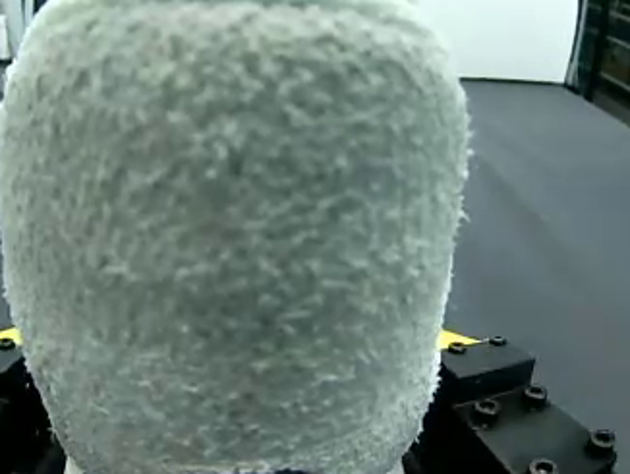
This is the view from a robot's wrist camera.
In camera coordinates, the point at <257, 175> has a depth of 42 millimeters.
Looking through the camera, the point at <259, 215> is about 44 millimeters away.
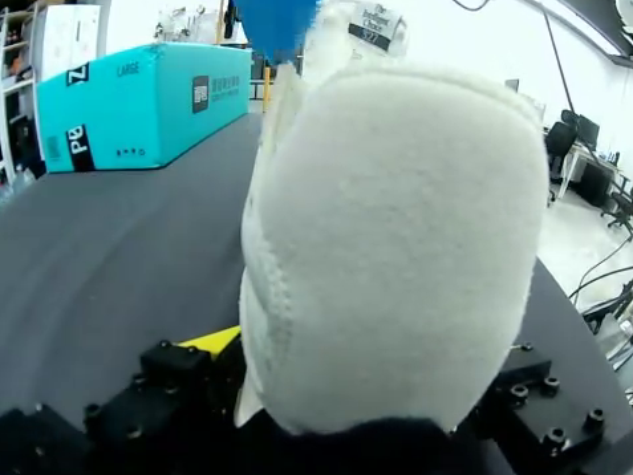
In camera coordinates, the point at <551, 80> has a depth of 2110 millimeters.
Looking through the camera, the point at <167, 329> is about 128 millimeters away.
